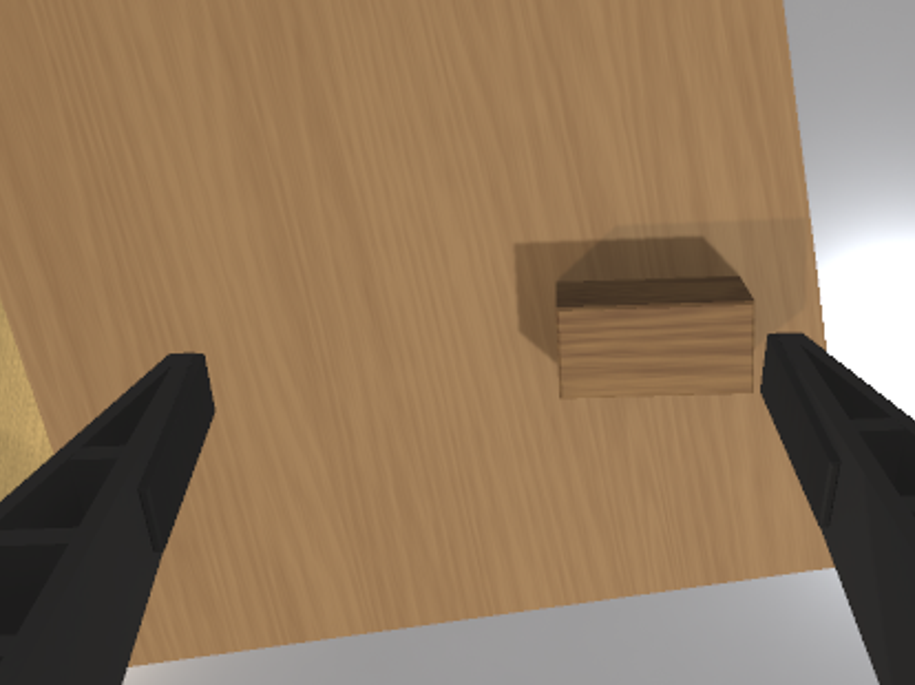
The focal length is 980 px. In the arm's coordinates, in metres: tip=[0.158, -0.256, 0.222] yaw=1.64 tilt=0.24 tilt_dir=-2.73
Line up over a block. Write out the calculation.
Block: pixel (655, 336)
Spot straight below the gripper: (533, 106)
Offset right in the picture ≈ 0.044 m
Offset up in the picture ≈ -0.079 m
Picture right, in the arm's axes = (cos(yaw), sin(yaw)) = (cos(1.64), sin(1.64)) = (-0.069, 0.998)
Picture up, in the arm's axes = (-sin(yaw), cos(yaw)) = (-0.998, -0.069)
Move = offset right · picture right + offset up · picture up = 0.044 · (-0.069, 0.998) + (-0.079) · (-0.998, -0.069) = (0.076, 0.049) m
Target = tip + move = (0.158, -0.256) + (0.076, 0.049) = (0.234, -0.207) m
Distance to move = √(0.076² + 0.049²) = 0.090 m
Already lined up (within 0.02 m)? 0.090 ≥ 0.02, so no
